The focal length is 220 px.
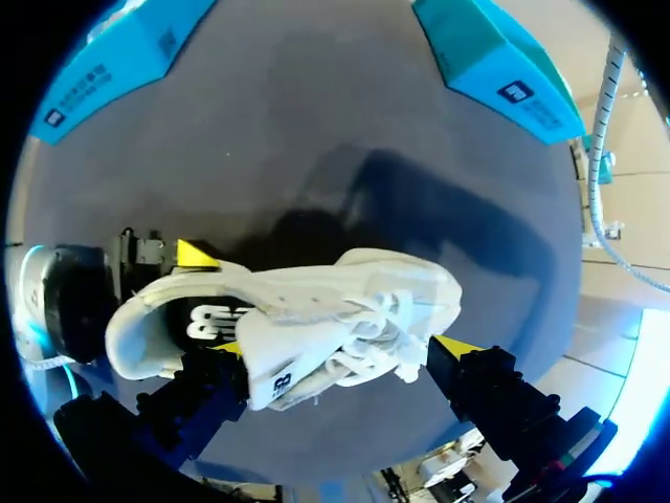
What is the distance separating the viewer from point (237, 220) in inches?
7.25

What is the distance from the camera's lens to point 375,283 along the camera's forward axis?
145mm

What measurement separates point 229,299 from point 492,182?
1.176ft

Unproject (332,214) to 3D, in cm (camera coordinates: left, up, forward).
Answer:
(1.7, 4.2, 20.8)

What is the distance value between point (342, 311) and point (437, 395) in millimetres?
268

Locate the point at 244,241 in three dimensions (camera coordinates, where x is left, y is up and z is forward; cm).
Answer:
(9.8, 1.5, 18.8)

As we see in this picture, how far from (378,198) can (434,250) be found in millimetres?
90

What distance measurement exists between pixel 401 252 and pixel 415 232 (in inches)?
1.09

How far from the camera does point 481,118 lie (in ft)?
0.85

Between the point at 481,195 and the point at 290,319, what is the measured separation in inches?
11.36

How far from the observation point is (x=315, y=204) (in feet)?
0.67

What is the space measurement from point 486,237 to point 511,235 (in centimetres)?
7.1

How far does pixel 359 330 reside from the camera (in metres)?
0.12

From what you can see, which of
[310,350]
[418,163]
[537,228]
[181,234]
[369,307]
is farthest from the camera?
[537,228]

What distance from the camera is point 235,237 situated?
185mm

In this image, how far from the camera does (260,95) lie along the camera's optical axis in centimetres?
17.6

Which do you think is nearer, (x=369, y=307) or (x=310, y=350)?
(x=310, y=350)

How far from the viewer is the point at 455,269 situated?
25.2 centimetres

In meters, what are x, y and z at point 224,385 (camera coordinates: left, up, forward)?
(0.046, -0.046, 0.061)

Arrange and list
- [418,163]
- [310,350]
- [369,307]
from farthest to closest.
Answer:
1. [418,163]
2. [369,307]
3. [310,350]

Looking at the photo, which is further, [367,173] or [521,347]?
[521,347]

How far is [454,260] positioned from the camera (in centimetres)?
25.1

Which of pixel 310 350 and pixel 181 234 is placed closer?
pixel 310 350
